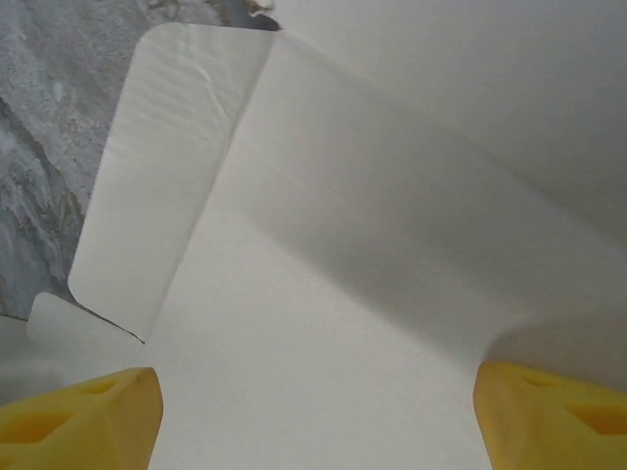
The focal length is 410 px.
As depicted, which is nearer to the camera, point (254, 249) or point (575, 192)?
point (575, 192)

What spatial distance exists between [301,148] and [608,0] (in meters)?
0.081

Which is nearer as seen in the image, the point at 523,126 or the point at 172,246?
the point at 523,126

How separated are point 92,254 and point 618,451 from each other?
8.43 inches

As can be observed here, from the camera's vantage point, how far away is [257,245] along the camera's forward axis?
140mm

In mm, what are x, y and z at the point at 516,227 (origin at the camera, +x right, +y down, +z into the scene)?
(47, -2, 93)

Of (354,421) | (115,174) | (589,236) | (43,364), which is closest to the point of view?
(589,236)

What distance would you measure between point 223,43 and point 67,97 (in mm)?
116

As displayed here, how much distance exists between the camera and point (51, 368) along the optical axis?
24.3cm

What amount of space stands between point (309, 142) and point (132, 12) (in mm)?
111

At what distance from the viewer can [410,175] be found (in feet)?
0.351

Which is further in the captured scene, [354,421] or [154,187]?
[154,187]

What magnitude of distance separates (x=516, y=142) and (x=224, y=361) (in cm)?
12.3

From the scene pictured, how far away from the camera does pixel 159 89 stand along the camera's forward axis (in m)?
0.164

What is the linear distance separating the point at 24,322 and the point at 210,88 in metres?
0.219

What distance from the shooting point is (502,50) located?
0.092 meters

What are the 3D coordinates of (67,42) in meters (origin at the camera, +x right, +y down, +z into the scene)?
(-0.125, -0.098, 0.203)

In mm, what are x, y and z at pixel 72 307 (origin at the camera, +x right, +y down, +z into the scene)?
(-133, 40, 221)

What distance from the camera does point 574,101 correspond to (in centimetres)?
8.5

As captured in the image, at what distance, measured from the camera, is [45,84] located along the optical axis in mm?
220

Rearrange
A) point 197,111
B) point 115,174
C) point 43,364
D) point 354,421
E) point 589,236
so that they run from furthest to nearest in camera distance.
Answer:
1. point 43,364
2. point 115,174
3. point 197,111
4. point 354,421
5. point 589,236

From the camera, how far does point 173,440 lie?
177 mm

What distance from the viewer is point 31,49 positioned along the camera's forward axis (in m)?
0.227
